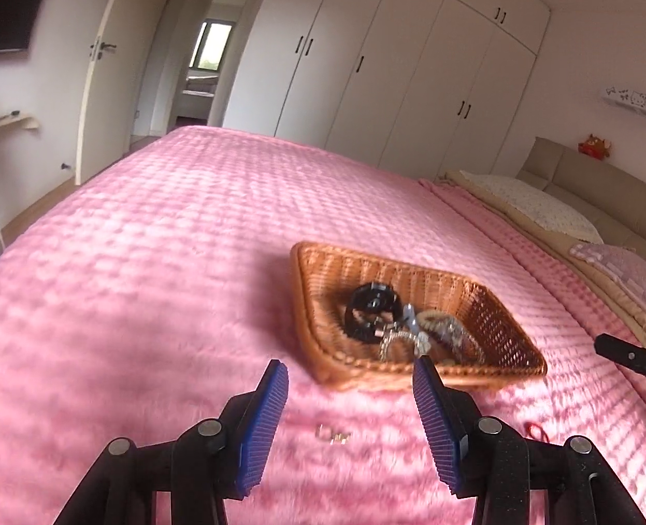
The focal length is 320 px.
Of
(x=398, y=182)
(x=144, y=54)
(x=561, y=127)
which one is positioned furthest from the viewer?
(x=144, y=54)

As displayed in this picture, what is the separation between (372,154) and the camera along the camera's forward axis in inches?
85.61

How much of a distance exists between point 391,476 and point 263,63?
2123 millimetres

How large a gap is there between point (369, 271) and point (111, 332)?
0.29 meters

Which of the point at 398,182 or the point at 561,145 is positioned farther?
the point at 561,145

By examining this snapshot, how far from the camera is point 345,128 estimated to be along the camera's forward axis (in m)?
2.05

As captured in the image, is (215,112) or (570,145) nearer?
(570,145)

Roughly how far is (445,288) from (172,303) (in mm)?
346

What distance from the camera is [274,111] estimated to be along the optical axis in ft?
6.24

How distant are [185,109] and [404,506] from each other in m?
4.84

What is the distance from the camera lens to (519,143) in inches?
80.80

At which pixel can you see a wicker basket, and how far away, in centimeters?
(507, 345), 34.5 centimeters

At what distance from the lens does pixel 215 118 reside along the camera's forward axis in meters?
2.12

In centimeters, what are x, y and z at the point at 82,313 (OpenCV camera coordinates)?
(-23.1, 4.2, 23.7)

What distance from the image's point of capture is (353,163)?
1329 mm

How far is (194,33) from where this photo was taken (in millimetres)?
2832

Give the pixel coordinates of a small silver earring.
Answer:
[332, 434]

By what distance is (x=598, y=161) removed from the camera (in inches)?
48.07

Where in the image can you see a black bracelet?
(373, 304)

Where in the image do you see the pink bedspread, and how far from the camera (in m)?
[155,265], 0.337 m

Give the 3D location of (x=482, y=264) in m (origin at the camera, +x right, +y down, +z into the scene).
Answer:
(0.388, -0.001, 0.713)
